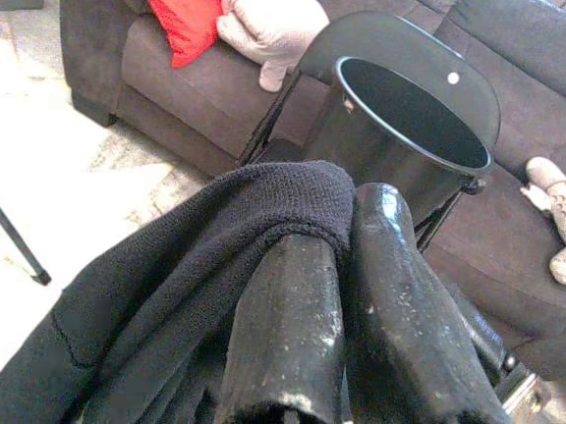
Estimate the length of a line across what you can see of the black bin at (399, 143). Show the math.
Physical size ≈ 25.5 cm
Edge pixels: (325, 100), (468, 184)
Apparent size = √((468 − 325)² + (184 − 100)²) = 166 px
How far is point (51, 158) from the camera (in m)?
1.022
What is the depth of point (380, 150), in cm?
56.2
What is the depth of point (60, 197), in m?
0.958
